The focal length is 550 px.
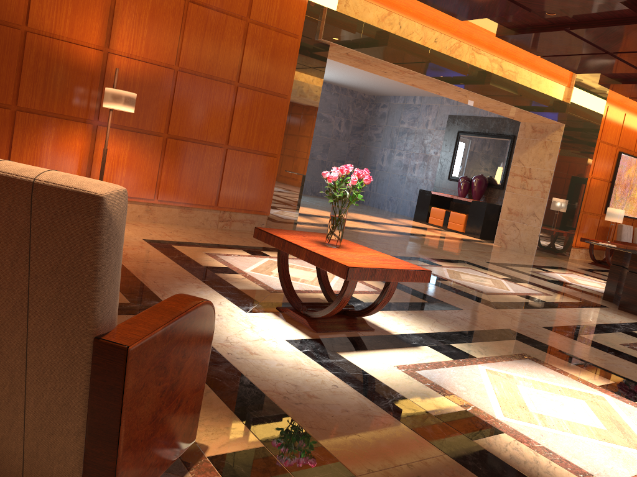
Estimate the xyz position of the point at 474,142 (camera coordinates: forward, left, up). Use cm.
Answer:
(1415, -402, 190)

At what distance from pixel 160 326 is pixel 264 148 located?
19.5ft

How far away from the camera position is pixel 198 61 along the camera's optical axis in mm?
6612

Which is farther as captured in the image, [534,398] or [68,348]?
[534,398]

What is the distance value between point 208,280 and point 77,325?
308 cm

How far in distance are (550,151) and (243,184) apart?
7094mm

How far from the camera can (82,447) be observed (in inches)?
58.5

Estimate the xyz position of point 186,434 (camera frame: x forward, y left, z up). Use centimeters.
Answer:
(189, 45, -75)

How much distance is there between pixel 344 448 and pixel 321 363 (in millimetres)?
896

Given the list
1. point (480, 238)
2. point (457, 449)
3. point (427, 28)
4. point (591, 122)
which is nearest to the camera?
point (457, 449)

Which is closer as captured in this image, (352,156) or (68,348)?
(68,348)

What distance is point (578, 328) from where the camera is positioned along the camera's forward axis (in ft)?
17.2

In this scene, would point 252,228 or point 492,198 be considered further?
point 492,198

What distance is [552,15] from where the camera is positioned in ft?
22.1

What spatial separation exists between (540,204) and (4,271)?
37.2ft

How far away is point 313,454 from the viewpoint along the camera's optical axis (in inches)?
83.9

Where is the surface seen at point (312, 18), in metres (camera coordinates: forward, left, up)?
(7.44, 0.08, 2.68)

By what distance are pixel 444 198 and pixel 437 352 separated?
11044 millimetres

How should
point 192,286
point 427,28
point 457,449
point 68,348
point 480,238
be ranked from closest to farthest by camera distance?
point 68,348 → point 457,449 → point 192,286 → point 427,28 → point 480,238

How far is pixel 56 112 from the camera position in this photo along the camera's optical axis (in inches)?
230

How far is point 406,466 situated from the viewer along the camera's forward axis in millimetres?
2169

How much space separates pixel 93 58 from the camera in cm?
595

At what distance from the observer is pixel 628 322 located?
6.04 meters
